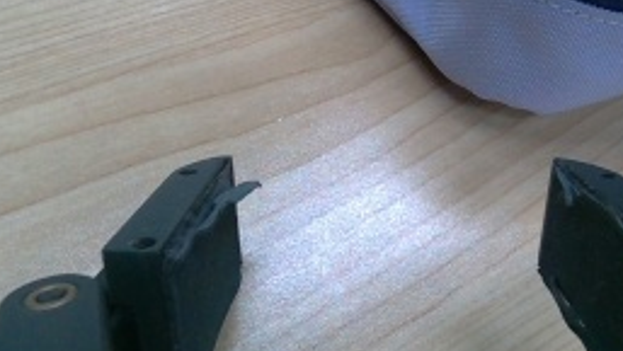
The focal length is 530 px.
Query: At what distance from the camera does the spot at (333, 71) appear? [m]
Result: ~0.143 meters
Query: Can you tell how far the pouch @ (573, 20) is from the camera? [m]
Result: ~0.108 meters
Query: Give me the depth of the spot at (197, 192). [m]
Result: ~0.078 meters
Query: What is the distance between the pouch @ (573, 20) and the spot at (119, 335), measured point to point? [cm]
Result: ~10.4 centimeters
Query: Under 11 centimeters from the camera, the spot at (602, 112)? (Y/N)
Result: N
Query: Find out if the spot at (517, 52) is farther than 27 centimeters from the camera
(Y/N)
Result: N
